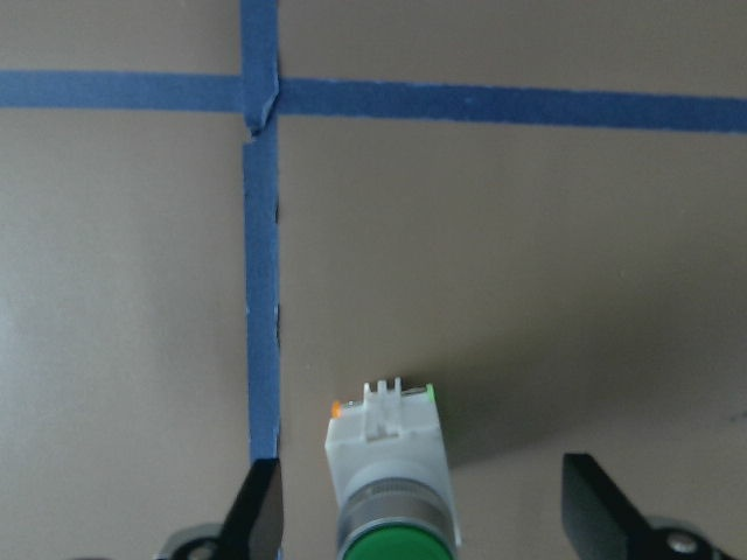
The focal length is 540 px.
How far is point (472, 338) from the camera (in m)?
0.170
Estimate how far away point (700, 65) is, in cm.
15.3
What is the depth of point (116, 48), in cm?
15.1
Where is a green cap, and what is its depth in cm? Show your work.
Pixel: (398, 541)
Edges: (354, 543), (440, 543)
Apparent size = 440 - 354 = 86 px
Physical size ≈ 1.9 cm
Distance from the camera = focal length * physical size / apparent size = 540 * 1.9 / 86 = 11.9 cm
